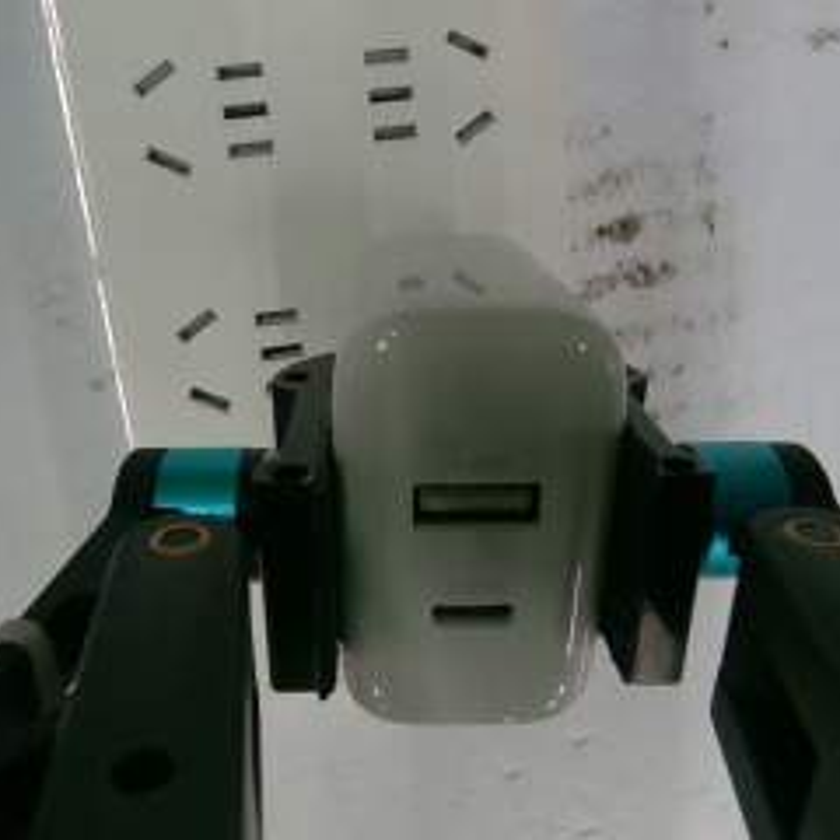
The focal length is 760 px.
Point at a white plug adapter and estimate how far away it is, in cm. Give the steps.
Pixel: (477, 390)
Opposite edges: (341, 479), (610, 479)
Span in pixels = 610 − 341 = 269 px
Real span ≈ 3.1 cm
Depth = focal length × real span / span in pixels = 760 × 3.1 / 269 = 8.8 cm
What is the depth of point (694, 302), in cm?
17.6
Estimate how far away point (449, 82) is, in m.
0.132
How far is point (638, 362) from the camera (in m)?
0.177
